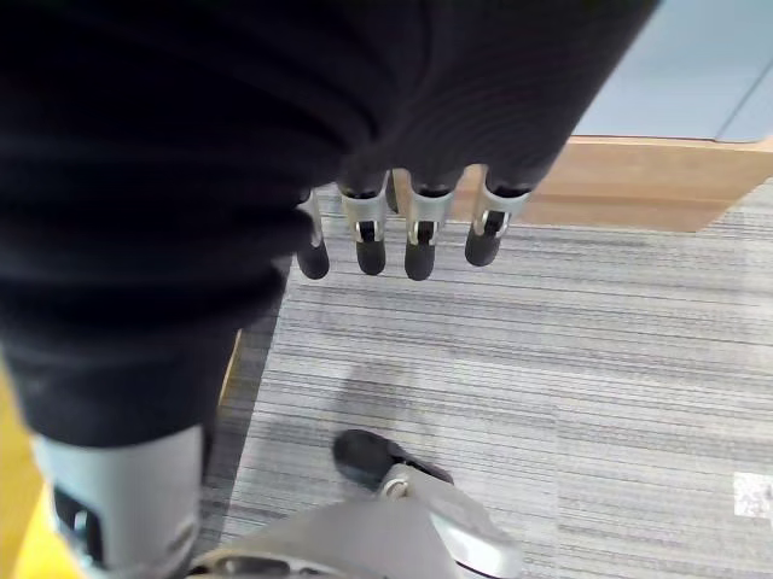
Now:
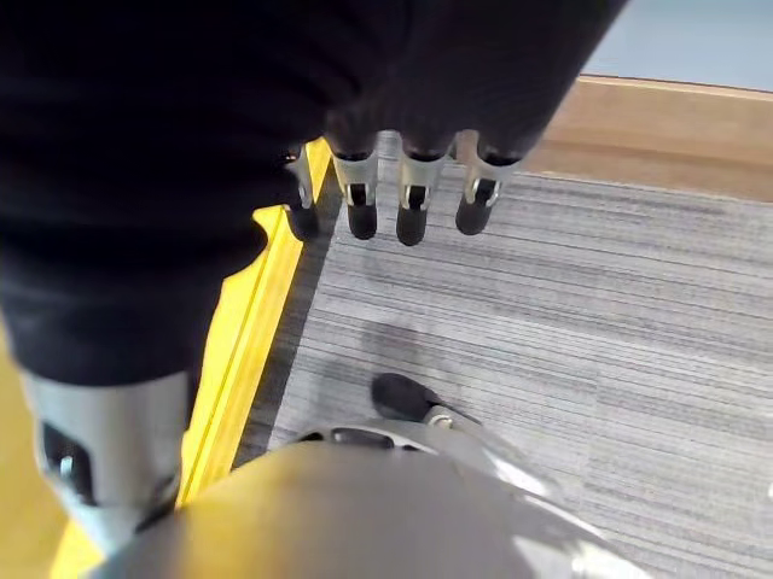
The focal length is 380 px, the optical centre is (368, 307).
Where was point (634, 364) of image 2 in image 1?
[588, 395]
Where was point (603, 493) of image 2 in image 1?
[577, 533]
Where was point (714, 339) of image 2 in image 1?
[656, 363]
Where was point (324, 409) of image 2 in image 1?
[284, 478]
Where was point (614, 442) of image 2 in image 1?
[580, 477]
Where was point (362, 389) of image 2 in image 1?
[324, 450]
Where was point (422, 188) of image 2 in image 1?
moved
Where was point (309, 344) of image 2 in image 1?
[265, 408]
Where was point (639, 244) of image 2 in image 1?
[575, 279]
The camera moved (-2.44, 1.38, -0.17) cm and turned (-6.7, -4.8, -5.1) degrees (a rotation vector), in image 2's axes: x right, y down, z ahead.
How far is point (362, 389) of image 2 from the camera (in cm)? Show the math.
In image 1: (324, 450)
Lens distortion: small
Corrected for the turn = (324, 450) rotated by (6.7, 4.8, 5.1) degrees = (347, 398)
Disparity in x = 347 − 362 = -15 px
Pixels from centre = 347 − 368 = -21 px
Depth = (focal length × move right − pixels from centre × move ahead) / disparity = (380 × (-2.44) − (-21) × (-0.17)) / (-15) = (-927.2 − 3.57) / (-15) = -930.77 / (-15) = 62.1 cm
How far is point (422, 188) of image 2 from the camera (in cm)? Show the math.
In image 1: it moved, so can't triangulate
Depth by eye ≈ 19.1 cm
